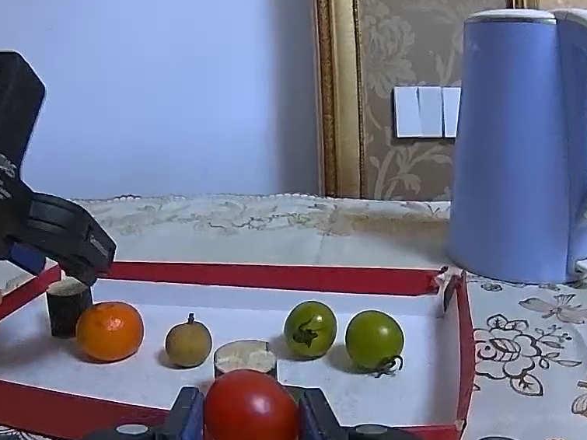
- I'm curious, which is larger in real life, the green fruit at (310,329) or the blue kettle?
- the blue kettle
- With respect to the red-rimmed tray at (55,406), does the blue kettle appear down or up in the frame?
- up
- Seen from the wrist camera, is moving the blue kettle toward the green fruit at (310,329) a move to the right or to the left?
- left
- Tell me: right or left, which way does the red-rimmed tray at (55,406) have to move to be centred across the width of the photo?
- right
